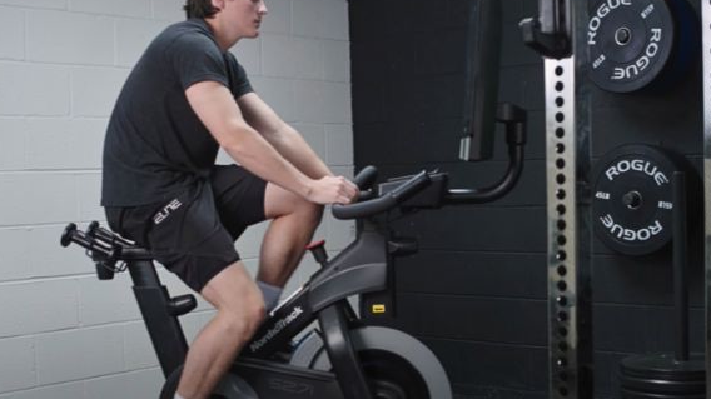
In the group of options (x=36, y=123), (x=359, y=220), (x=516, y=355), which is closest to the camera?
(x=359, y=220)

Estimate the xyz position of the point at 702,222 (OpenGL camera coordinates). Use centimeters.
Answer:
(131, -9, -375)

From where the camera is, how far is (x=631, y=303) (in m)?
4.06

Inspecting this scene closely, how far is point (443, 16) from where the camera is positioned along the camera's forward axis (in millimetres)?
4593

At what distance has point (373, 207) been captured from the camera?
2.71 metres

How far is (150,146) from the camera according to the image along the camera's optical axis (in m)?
2.89

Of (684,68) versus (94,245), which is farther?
(684,68)

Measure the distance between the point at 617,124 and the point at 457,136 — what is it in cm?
77

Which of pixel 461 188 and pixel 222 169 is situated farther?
pixel 461 188

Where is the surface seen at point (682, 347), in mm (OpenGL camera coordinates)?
(1123, -507, -3401)

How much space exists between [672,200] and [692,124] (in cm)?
46

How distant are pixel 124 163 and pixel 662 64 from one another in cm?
200

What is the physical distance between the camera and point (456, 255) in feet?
15.1

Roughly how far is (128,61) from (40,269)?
3.03 ft

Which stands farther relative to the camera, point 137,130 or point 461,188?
point 461,188

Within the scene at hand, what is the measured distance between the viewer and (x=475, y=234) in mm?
4520

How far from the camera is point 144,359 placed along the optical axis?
4.03 m

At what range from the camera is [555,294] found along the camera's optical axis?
1.89 meters

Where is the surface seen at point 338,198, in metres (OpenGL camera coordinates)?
(-0.05, 0.00, -2.74)

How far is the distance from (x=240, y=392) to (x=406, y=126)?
209cm

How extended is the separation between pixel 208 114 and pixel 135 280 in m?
0.66

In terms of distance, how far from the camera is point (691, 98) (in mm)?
3870

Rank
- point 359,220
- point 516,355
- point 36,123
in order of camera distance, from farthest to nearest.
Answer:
point 516,355, point 36,123, point 359,220
